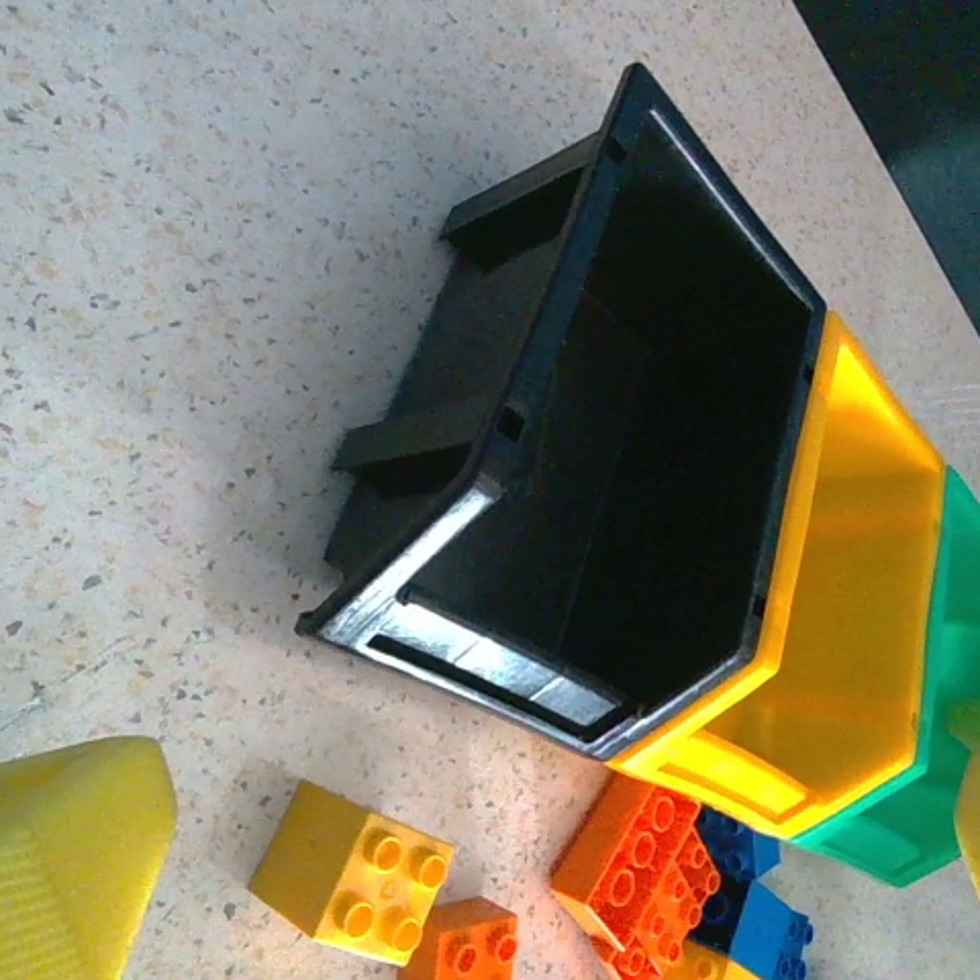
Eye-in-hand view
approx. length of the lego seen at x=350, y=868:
0.048 m.
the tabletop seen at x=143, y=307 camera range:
0.207 m.
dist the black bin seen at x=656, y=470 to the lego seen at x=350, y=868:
0.177 m.
